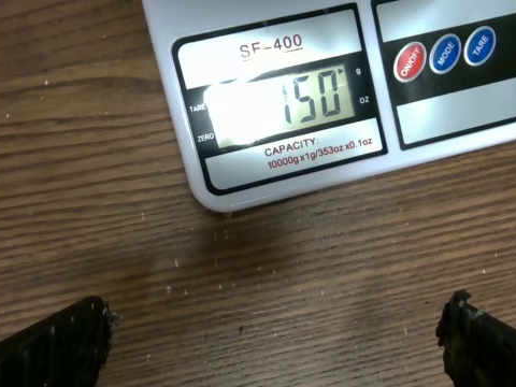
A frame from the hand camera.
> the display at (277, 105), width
2.0cm
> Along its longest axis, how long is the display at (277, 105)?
5.2cm
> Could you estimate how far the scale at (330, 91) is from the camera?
12.8cm
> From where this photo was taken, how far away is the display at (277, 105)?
12.6cm
